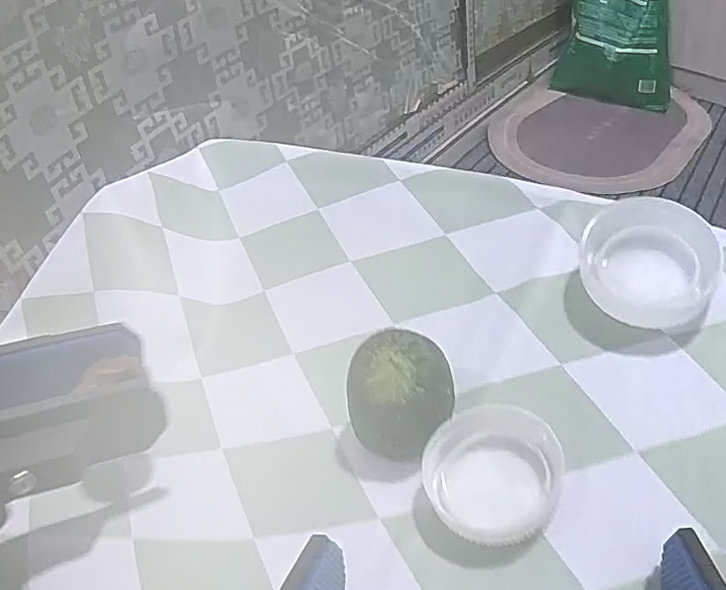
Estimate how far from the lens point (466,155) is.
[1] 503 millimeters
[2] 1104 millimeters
2
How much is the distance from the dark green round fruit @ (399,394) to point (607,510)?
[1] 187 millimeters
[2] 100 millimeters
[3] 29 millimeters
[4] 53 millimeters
4
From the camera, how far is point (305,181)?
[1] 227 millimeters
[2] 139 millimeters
1
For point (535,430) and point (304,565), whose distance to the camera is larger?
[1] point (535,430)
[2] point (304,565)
1
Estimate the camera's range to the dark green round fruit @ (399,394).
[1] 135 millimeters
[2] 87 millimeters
1
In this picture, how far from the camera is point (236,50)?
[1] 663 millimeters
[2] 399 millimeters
1
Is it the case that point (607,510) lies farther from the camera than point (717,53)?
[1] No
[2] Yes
1
